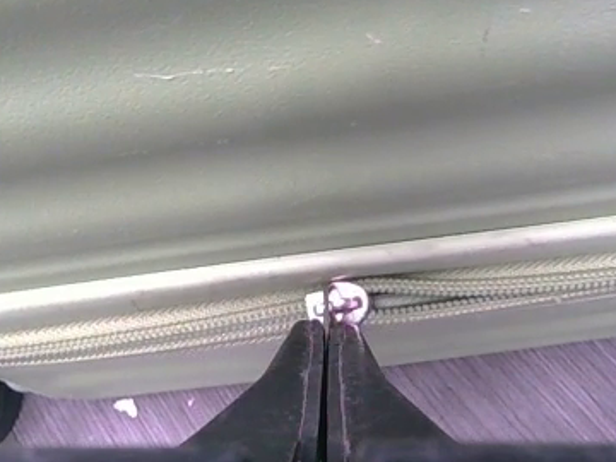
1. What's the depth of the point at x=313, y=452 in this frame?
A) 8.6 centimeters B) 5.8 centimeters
A) 8.6 centimeters
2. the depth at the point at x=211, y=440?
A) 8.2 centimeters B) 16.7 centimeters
A) 8.2 centimeters
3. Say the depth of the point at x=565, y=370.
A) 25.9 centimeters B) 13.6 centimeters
A) 25.9 centimeters
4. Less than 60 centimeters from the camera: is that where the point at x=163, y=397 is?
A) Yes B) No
A) Yes
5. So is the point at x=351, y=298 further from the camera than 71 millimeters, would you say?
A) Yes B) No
A) Yes
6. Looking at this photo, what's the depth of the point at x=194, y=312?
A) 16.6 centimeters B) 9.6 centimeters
A) 16.6 centimeters
